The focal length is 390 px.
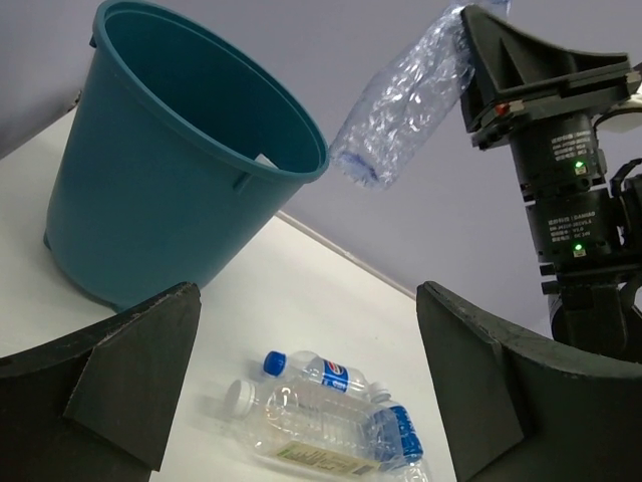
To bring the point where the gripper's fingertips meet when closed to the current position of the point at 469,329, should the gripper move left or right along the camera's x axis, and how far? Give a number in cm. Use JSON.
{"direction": "right", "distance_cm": 4.3}

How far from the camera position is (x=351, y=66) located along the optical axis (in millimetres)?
664

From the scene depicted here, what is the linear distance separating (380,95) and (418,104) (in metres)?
0.030

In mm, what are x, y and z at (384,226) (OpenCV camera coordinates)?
(135, -45, 872)

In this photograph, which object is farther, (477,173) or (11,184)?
(477,173)

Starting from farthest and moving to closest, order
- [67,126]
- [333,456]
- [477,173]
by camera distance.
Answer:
[477,173], [67,126], [333,456]

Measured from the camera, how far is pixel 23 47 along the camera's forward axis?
0.447m

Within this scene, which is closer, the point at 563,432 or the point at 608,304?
the point at 563,432

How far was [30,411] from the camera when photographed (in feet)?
0.208

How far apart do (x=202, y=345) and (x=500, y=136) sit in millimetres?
408

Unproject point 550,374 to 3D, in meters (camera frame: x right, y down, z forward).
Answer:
(0.039, 0.022, 0.067)

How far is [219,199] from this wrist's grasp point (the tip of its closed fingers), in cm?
20.1

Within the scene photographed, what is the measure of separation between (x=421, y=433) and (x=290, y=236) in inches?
16.93

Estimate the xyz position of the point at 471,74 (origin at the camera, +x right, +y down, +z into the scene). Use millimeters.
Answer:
(113, -131, 297)

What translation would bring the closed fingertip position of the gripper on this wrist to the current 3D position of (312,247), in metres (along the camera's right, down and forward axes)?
(-0.018, -0.015, 0.673)

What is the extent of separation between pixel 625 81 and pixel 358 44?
46.2 centimetres

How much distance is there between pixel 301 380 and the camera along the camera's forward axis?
0.511m

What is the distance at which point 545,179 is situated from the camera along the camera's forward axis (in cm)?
27.9

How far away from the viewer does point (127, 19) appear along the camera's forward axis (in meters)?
0.342

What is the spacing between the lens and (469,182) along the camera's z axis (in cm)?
80.2

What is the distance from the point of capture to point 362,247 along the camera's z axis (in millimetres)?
909

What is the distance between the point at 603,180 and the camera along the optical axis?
27.4 cm

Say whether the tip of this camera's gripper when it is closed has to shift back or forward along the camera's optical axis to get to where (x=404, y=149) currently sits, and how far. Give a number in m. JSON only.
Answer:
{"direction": "forward", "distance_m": 0.144}

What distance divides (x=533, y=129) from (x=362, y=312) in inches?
21.67

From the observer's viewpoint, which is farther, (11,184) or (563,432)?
(11,184)

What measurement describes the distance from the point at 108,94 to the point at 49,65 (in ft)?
1.091

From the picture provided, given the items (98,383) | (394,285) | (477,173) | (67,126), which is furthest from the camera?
(394,285)
